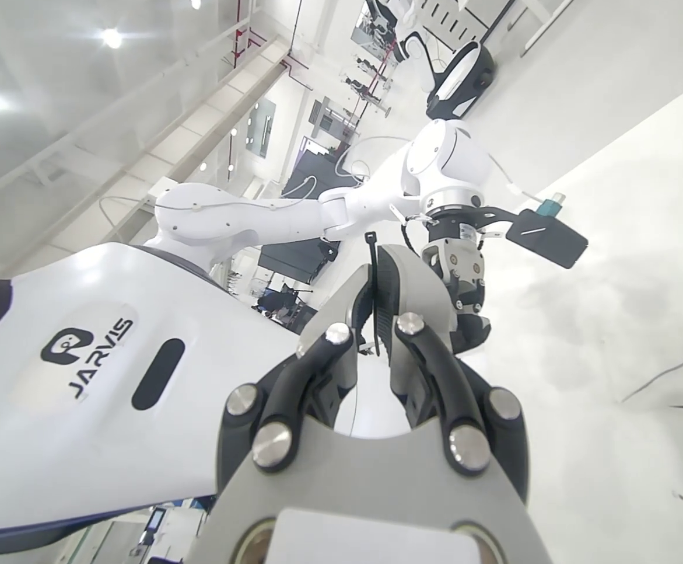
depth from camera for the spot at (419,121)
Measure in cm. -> Approximately 328.9 cm.
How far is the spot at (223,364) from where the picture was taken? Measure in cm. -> Roughly 35.5 cm.
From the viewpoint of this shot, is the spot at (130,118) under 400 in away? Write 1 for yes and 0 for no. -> 1
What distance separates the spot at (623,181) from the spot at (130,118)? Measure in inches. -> That's roughly 225.8 in.
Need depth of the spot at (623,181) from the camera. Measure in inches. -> The spot at (623,181) sits about 13.6 in away.
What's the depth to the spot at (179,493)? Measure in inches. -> 13.3 in, roughly.
